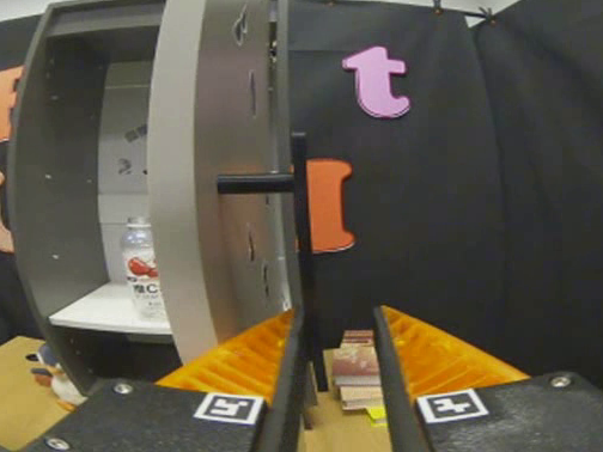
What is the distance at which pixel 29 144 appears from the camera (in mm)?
466

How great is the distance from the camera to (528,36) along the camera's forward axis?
85.1 cm

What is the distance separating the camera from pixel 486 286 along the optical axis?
1.026 m

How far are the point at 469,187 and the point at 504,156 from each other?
165mm

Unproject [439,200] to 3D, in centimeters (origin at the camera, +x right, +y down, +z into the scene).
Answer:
(37.5, -7.2, 98.7)

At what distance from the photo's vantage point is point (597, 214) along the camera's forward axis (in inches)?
29.45

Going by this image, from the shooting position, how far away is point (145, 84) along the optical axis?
30.98 inches

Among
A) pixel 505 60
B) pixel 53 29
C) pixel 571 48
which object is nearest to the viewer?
pixel 53 29

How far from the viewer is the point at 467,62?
0.969 m

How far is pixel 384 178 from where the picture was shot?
97.3cm

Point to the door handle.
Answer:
[299,227]

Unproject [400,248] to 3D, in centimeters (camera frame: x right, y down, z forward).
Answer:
(25.9, 7.1, 98.7)

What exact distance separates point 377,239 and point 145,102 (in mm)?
696

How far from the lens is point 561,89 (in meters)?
0.789

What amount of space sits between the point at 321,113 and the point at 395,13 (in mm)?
447

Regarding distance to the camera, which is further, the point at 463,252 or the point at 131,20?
the point at 463,252

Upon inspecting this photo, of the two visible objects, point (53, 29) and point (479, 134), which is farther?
point (479, 134)

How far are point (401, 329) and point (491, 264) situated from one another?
1037mm
